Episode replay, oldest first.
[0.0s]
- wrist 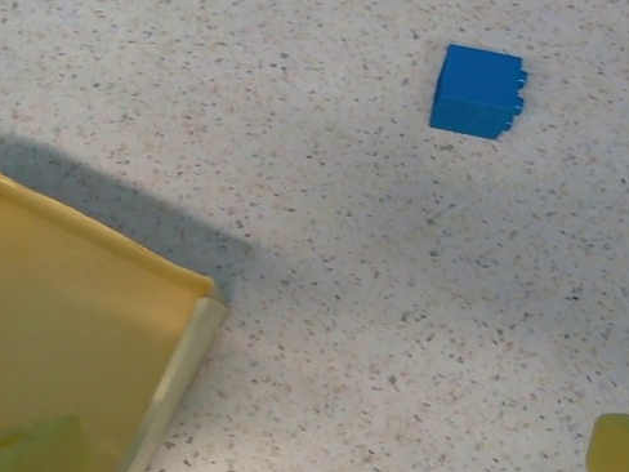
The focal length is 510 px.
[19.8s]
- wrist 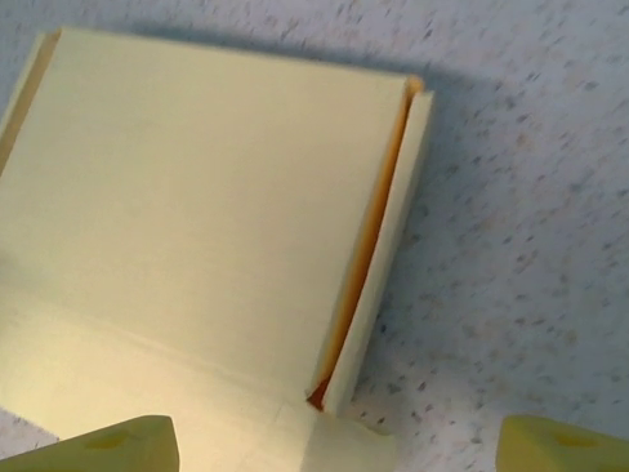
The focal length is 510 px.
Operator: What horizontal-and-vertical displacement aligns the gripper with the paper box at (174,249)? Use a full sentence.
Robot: Getting the TCP in line with the paper box at (174,249) takes 5.2 cm left and 0.1 cm up.
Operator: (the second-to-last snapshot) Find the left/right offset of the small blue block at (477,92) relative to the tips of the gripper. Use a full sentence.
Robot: The sideways correction needed to align the end effector with the small blue block at (477,92) is 7.2 cm right.
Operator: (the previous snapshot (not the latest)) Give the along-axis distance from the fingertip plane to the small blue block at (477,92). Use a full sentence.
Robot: Projected onto the approach axis, the distance from the fingertips to the small blue block at (477,92) comes to 19.3 cm.
